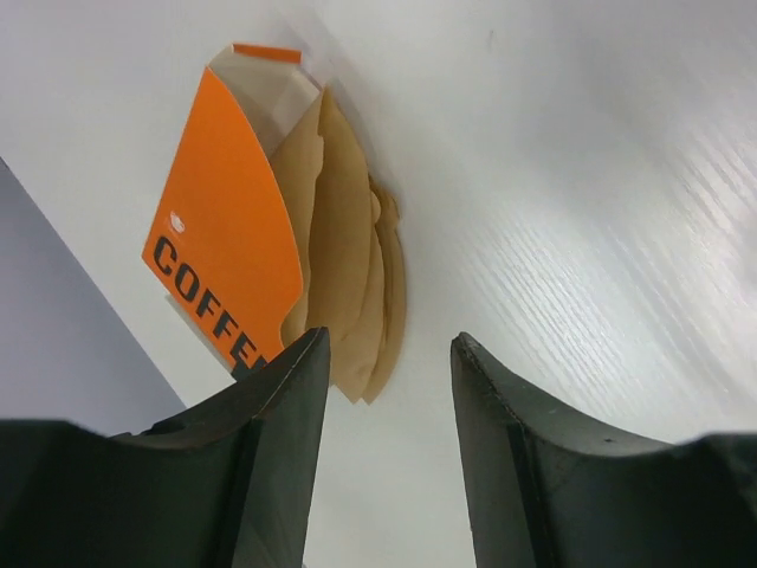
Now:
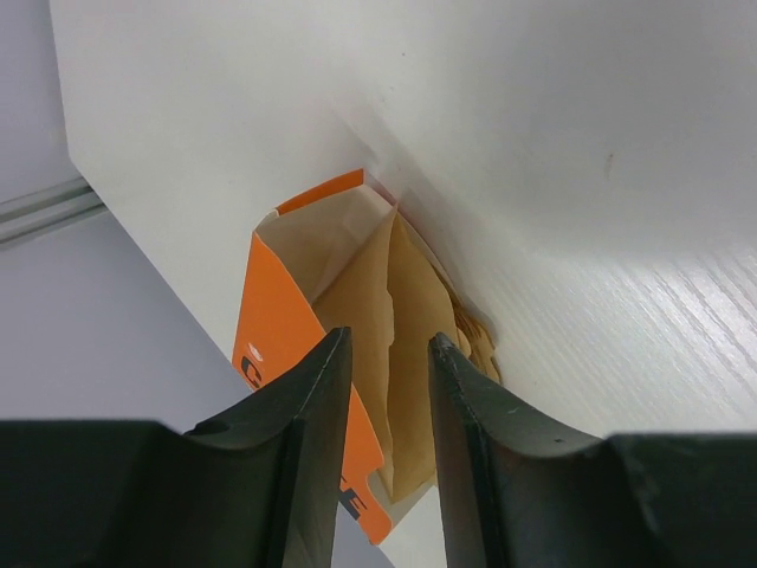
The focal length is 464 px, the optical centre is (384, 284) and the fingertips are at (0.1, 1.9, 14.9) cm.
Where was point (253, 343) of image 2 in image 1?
[177, 210]
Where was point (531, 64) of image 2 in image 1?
out of view
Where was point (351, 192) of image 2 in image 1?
[288, 73]
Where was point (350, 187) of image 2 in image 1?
[290, 63]
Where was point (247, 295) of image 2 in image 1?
[189, 133]
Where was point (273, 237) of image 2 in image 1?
[227, 75]
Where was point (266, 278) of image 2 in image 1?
[216, 114]
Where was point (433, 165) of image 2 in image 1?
[361, 54]
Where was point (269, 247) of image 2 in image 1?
[223, 83]
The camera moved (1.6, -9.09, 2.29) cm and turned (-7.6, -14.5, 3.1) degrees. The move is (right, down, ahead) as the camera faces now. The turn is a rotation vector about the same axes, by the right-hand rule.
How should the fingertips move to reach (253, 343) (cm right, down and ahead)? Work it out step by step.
In image 1: (177, 210)
Lens distortion: small
Without the rotation = (177, 210) rotated by (7.6, 14.5, -3.1) degrees = (297, 161)
Shift in y = 161 − 343 = -182 px
Pixels from centre = 161 − 284 = -123 px
Depth = (focal length × move down − pixels from centre × move ahead) ÷ shift = (464 × (-9.09) − (-123) × 2.29) ÷ (-182) = (-4217.76 − (-281.67)) ÷ (-182) = -3936.09 ÷ (-182) = 21.6 cm
Right of the camera = (x − centre x) × depth ÷ focal length = (253 − 384) × 21.6 ÷ 464 = -6.1 cm
Down from the camera = (y − centre y) × depth ÷ focal length = (343 − 284) × 21.6 ÷ 464 = 2.7 cm
From the fingertips = (right, down, depth) − fingertips = (-6.1, 2.7, 21.6) − (0.1, 1.9, 14.9) = (-6.2, 0.8, 6.7) cm
Between the fingers? no
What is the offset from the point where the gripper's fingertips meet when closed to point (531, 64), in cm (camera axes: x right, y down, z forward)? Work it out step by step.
In image 1: out of view, so can't triangulate
Depth ≈ 13.3 cm
Right of the camera = (x − centre x) × depth ÷ focal length = (531 − 384) × 13.3 ÷ 464 = 4.2 cm
Down from the camera = (y − centre y) × depth ÷ focal length = (64 − 284) × 13.3 ÷ 464 = -6.3 cm
From the fingertips = (right, down, depth) − fingertips = (4.2, -6.3, 13.3) − (0.1, 1.9, 14.9) = (4.1, -8.2, -1.6) cm
Between the fingers? no
